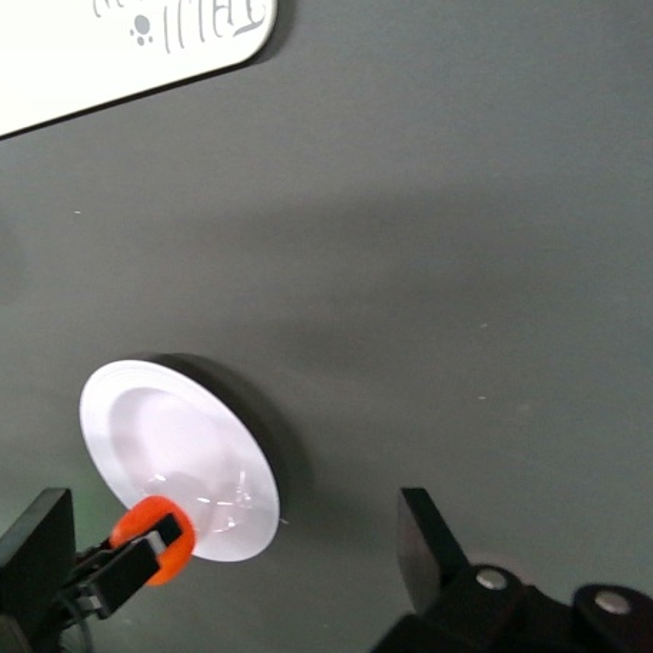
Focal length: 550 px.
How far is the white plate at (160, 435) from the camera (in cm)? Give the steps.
Real size ≈ 21.6 cm
Edges: (83, 389), (276, 525)
Size in the image = √((276 − 83)² + (525 − 389)²) = 236 px
Distance = focal length × real size / size in the image = 550 × 21.6 / 236 = 50.3 cm
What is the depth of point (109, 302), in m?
0.506
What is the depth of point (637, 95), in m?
0.258
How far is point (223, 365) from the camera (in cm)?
46.6
